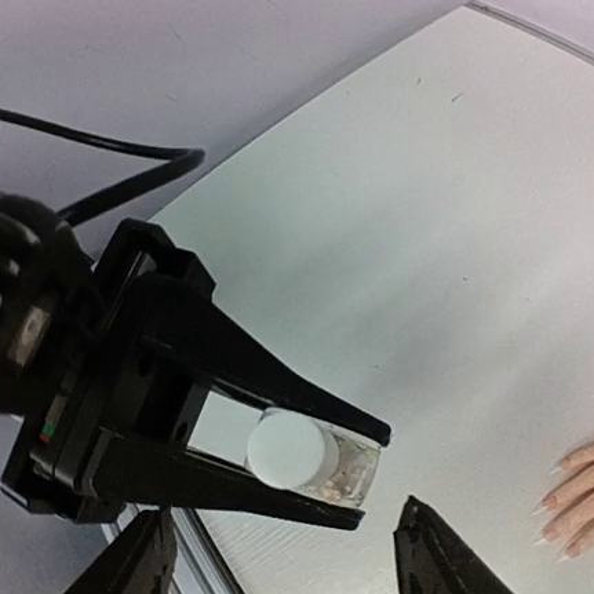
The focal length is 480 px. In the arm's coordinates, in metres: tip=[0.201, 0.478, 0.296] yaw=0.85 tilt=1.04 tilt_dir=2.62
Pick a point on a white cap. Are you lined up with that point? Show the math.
White cap: pixel (292, 452)
Going straight down, the gripper lands at: (337, 529)
Offset right in the image ≈ -0.007 m
Offset up in the image ≈ 0.020 m
Image right, in the arm's axes = (cos(yaw), sin(yaw)) = (cos(0.85), sin(0.85)) = (0.660, 0.751)
Image up, in the arm's axes = (-sin(yaw), cos(yaw)) = (-0.751, 0.660)
Move = offset right × image right + offset up × image up = -0.007 × (0.660, 0.751) + 0.020 × (-0.751, 0.660) = (-0.020, 0.008) m
Target = tip + move = (0.201, 0.478) + (-0.020, 0.008) = (0.181, 0.486) m
Distance to move = √((-0.020)² + 0.008²) = 0.022 m
Lined up (within 0.02 m)? 0.022 ≥ 0.02, so no
